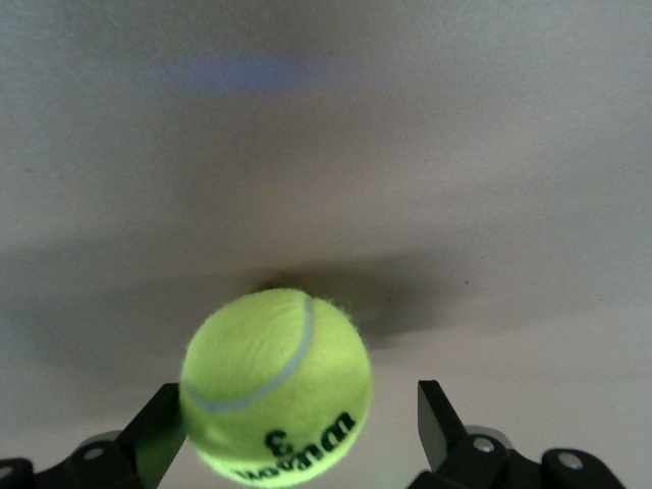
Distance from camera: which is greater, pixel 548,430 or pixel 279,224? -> pixel 548,430
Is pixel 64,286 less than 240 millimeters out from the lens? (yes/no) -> yes
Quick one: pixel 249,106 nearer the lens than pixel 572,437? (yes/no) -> yes
